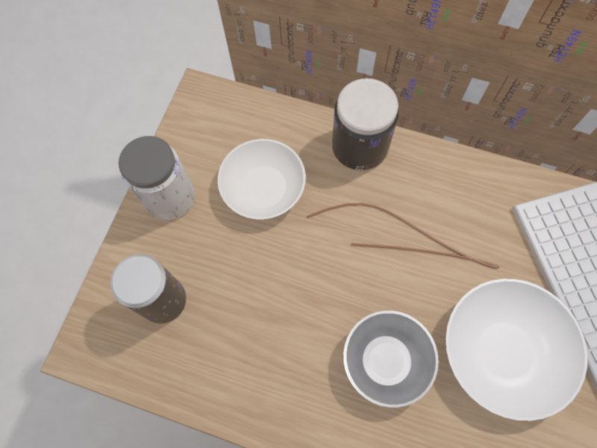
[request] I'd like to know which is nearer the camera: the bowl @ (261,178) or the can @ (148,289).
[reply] The can
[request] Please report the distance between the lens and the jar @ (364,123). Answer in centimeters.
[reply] 69.8 cm
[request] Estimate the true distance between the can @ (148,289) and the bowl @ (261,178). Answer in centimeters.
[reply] 25.9 cm
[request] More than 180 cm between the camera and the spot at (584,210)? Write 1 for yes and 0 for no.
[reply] 0
